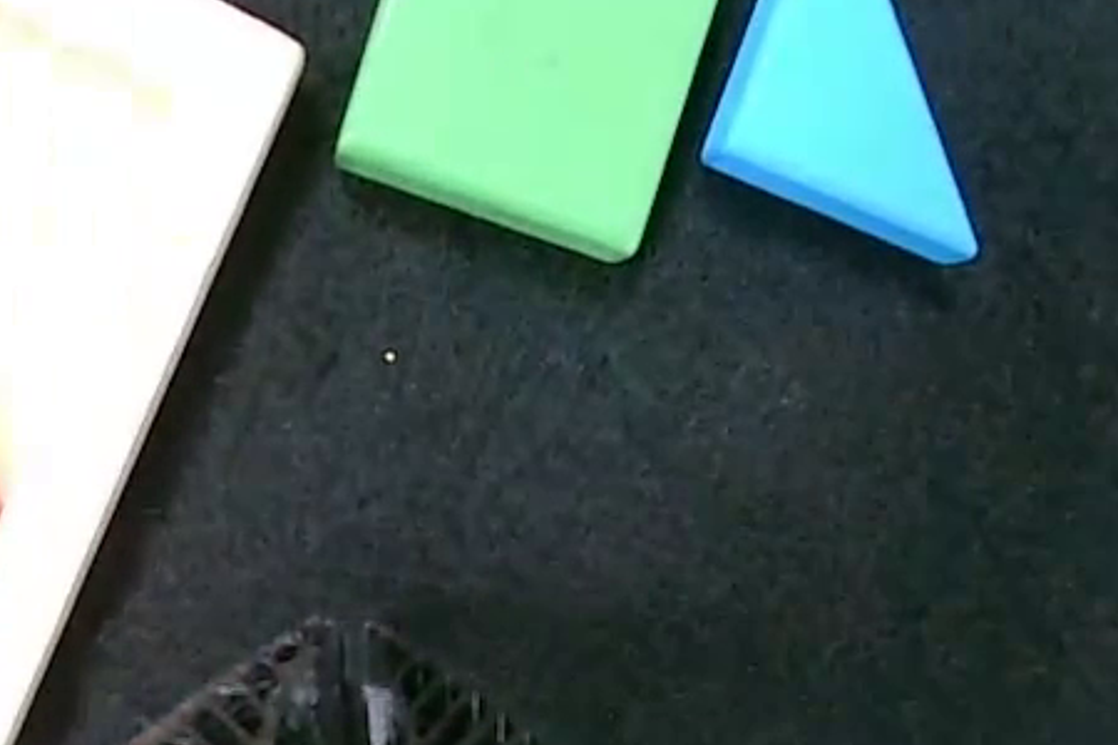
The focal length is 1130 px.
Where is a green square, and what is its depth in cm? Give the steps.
Location: (530, 63)
Edge pixels: (379, 11), (682, 107)
Apparent size = sqrt((682 - 379)^2 + (107 - 11)^2) = 318 px
True size: about 3.5 cm
Depth = focal length * true size / apparent size = 1130 * 3.5 / 318 = 12.4 cm
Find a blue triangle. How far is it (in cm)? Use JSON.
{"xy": [823, 120], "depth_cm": 13.0}
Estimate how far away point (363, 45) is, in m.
0.13
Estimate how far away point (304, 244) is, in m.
0.13
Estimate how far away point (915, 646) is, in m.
0.15
